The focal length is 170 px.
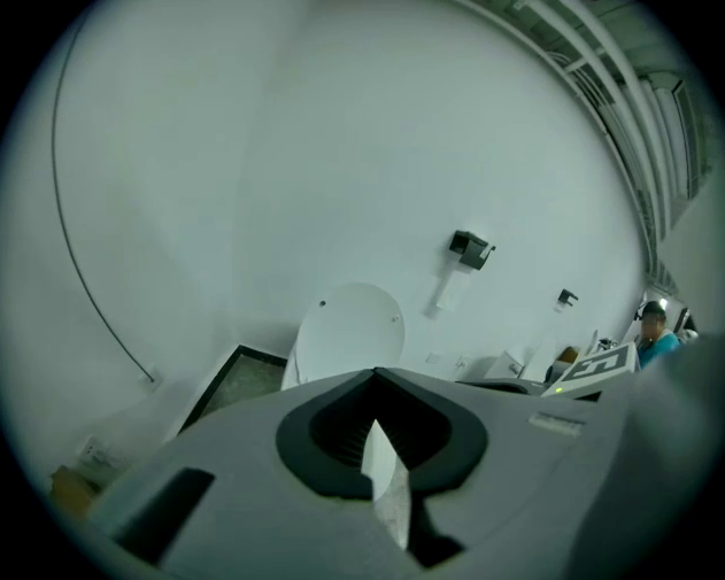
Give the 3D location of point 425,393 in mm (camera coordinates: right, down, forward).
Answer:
(31, 51, 76)

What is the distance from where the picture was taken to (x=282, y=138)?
0.539 metres

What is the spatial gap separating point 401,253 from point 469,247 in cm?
29.7

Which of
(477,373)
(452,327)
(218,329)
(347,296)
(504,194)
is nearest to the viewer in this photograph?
(347,296)

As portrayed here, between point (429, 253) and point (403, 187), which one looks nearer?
point (403, 187)

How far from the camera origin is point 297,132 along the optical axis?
533 mm

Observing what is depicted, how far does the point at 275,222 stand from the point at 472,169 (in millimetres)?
906

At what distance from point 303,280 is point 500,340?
131.5 centimetres

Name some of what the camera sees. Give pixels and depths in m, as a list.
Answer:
- lid (351,330): 0.564 m

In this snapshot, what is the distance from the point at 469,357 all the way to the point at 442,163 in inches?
46.18

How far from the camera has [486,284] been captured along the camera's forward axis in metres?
0.819

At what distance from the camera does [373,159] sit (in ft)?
1.940

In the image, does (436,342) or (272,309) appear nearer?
(272,309)

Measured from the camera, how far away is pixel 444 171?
607 mm

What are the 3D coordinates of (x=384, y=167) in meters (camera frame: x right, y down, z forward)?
(0.086, -0.494, 0.606)

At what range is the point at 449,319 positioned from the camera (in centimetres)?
90.4

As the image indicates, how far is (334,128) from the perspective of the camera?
1.750 feet

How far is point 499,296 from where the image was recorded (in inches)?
33.58
